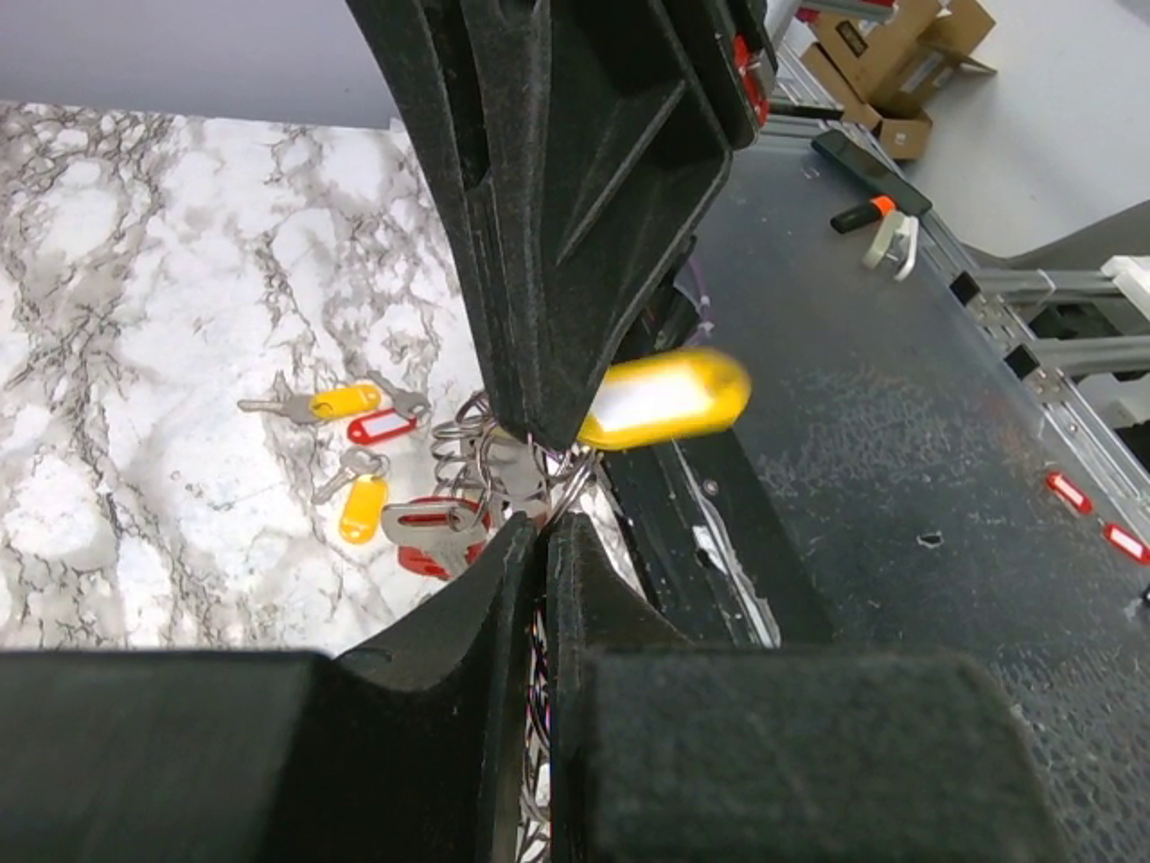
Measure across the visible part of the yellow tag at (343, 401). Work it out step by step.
Real size ≈ 4.7 cm
Edges: (312, 408), (381, 394)
Size in pixels = √((381 − 312)² + (408 − 394)²) = 70 px
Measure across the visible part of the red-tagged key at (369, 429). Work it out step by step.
Real size ≈ 3.9 cm
Edges: (349, 436), (404, 418)
Size in pixels = √((404 − 349)² + (436 − 418)²) = 58 px
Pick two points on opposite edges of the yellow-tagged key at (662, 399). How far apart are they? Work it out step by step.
Real size ≈ 1.9 cm
Edges: (655, 357), (670, 438)
Size in pixels = √((670 − 655)² + (438 − 357)²) = 82 px
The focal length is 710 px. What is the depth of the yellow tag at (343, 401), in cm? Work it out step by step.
Distance = focal length × real size ÷ size in pixels = 710 × 4.7 ÷ 70 = 47.7 cm
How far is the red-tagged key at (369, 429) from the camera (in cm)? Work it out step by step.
Distance = focal length × real size ÷ size in pixels = 710 × 3.9 ÷ 58 = 47.7 cm
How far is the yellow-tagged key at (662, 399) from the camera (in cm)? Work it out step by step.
Distance = focal length × real size ÷ size in pixels = 710 × 1.9 ÷ 82 = 16.5 cm
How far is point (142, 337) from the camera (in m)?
0.471
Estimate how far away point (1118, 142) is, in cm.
190.7
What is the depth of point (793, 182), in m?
0.844
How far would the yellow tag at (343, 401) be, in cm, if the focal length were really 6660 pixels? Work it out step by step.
Distance = focal length × real size ÷ size in pixels = 6660 × 4.7 ÷ 70 = 447.2 cm
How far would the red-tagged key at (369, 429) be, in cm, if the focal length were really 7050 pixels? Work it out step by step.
Distance = focal length × real size ÷ size in pixels = 7050 × 3.9 ÷ 58 = 474.1 cm
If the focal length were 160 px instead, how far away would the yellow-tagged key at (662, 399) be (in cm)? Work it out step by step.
Distance = focal length × real size ÷ size in pixels = 160 × 1.9 ÷ 82 = 3.7 cm
